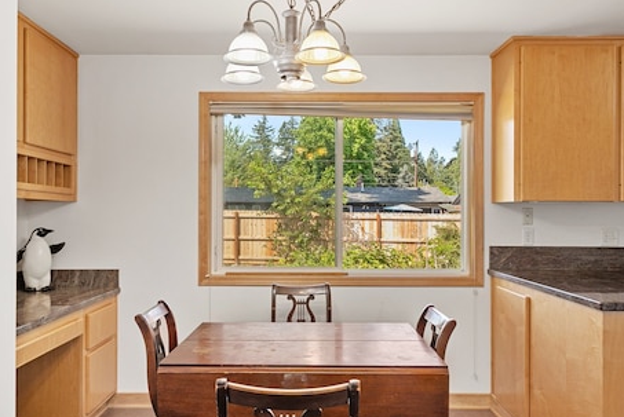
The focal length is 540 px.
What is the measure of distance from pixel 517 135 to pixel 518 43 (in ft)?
1.78

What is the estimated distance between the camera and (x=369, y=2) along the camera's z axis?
2750 millimetres

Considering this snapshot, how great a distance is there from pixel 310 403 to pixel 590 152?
254 cm

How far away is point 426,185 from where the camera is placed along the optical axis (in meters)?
3.79

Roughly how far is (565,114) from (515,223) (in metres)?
0.79

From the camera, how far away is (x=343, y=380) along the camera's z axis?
6.56 ft

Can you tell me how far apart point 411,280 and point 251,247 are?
111cm

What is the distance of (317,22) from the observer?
75.3 inches

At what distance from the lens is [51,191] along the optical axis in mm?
3239

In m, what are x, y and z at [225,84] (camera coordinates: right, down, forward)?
(-0.58, -0.83, 3.63)

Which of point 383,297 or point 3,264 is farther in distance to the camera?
point 383,297

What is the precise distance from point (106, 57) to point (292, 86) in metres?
2.00

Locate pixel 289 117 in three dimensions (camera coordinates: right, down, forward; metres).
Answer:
(-0.15, -0.62, 3.74)

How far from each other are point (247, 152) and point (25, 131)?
55.1 inches

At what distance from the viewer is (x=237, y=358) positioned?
6.99 ft

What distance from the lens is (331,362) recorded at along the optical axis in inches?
82.3

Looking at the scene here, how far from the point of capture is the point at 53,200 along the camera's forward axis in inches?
130

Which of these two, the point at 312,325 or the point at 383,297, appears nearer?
the point at 312,325

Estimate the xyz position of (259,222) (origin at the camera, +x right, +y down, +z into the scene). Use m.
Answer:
(-0.37, 0.10, 3.76)

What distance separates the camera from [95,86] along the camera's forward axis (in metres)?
3.63

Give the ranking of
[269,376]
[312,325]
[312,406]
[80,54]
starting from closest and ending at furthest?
[312,406], [269,376], [312,325], [80,54]

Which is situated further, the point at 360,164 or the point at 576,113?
the point at 360,164

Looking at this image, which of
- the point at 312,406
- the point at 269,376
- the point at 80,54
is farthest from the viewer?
the point at 80,54
